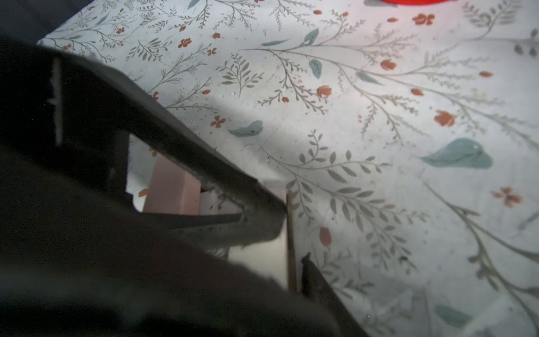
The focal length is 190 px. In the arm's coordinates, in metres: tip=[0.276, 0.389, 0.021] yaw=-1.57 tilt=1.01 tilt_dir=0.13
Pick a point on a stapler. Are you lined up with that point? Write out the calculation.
Stapler: pixel (173, 192)
Spot straight below the gripper: (261, 272)
Offset right in the picture ≈ -0.037 m
Offset up in the picture ≈ 0.032 m
Picture right, in the arm's axes = (cos(yaw), sin(yaw)) = (cos(-1.57), sin(-1.57)) = (0.001, -1.000)
Picture up, in the arm's axes = (-sin(yaw), cos(yaw)) = (1.000, 0.001)
Move = offset right * picture right + offset up * picture up = -0.037 * (0.001, -1.000) + 0.032 * (1.000, 0.001) = (0.032, 0.037) m
Target = tip + move = (0.276, 0.389) + (0.032, 0.037) = (0.308, 0.426) m
Length of the move = sqrt(0.032^2 + 0.037^2) = 0.049 m
Lined up (within 0.02 m)? 0.049 >= 0.02, so no
